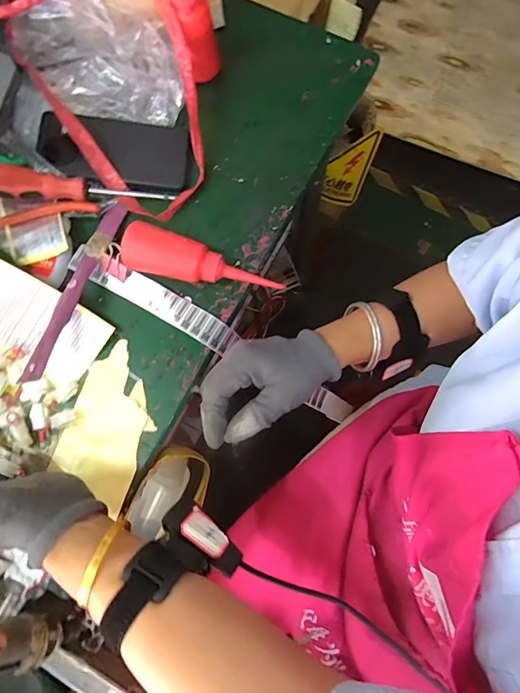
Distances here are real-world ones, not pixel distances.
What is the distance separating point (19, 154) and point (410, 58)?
1.36m

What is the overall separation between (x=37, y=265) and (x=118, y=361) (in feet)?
0.43

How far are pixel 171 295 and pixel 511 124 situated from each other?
1.33 m

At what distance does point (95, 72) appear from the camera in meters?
0.44

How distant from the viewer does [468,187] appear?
1299mm

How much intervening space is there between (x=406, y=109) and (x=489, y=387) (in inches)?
50.31

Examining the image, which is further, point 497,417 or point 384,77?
point 384,77

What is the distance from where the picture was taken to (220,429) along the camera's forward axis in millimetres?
333

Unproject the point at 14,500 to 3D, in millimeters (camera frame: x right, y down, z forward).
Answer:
(-175, 110, 291)

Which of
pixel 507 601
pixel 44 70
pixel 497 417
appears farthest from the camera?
pixel 44 70

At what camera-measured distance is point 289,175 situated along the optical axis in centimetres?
46.9

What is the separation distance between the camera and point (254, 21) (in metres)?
0.52

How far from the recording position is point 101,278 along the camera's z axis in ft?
1.48

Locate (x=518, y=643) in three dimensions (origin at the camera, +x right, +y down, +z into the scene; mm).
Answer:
(144, 165, 227)

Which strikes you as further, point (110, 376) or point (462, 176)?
point (462, 176)

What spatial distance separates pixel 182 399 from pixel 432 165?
4.041 ft

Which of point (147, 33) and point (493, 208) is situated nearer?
point (147, 33)

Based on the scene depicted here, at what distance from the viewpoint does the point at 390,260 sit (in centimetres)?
122.8

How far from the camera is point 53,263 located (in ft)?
1.42

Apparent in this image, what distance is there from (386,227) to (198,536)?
1190mm

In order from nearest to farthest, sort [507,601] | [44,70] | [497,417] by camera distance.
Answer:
[507,601]
[497,417]
[44,70]

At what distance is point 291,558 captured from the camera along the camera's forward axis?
1.571 ft

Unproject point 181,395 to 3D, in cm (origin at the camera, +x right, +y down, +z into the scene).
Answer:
(-8.1, 5.1, 42.1)
